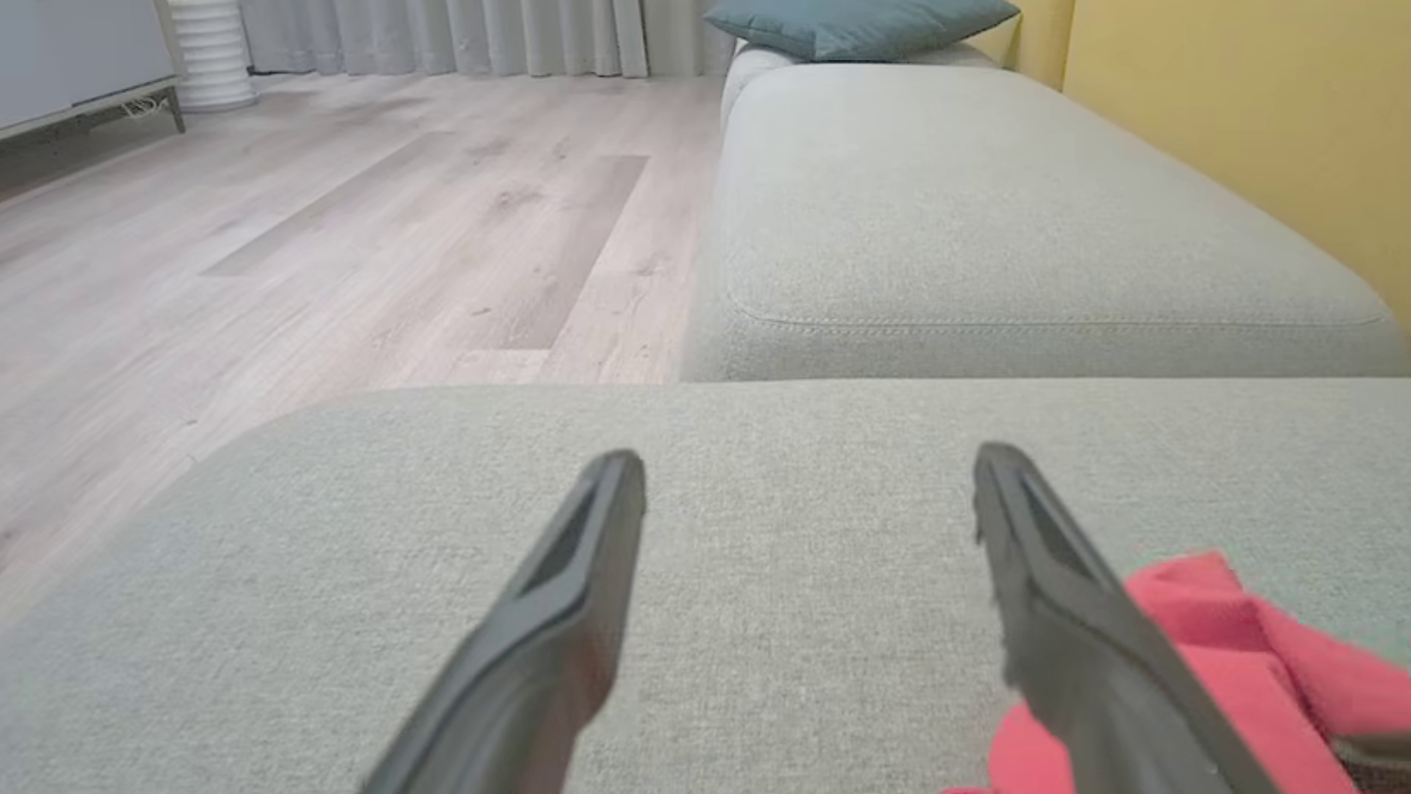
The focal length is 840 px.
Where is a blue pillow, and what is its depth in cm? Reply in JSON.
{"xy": [876, 14], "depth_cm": 158.8}
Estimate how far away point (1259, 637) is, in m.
0.186
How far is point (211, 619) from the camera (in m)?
0.289
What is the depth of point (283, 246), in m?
1.678
